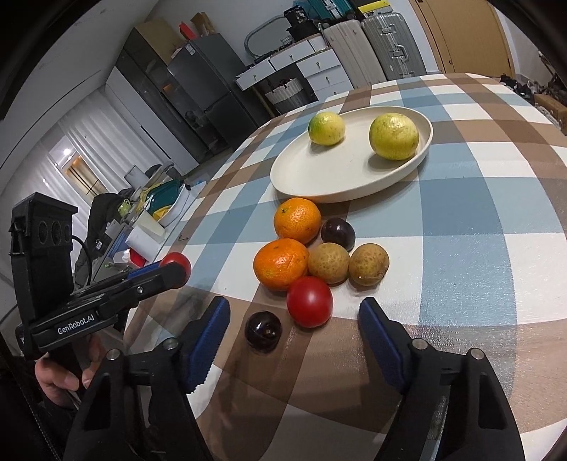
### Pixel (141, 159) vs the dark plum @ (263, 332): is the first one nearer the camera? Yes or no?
No.

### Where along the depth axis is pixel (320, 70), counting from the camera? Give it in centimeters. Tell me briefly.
The photo places pixel (320, 70) at a depth of 136.2cm.

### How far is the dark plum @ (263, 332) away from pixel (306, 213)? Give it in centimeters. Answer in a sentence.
The direct distance between the dark plum @ (263, 332) and pixel (306, 213) works out to 9.4cm.

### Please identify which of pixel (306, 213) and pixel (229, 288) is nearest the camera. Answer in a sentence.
Between pixel (306, 213) and pixel (229, 288), the one that comes first in depth is pixel (306, 213).

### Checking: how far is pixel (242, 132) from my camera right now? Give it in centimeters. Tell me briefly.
The distance from the camera to pixel (242, 132) is 214.4cm.

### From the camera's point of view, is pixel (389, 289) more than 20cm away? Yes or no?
No.

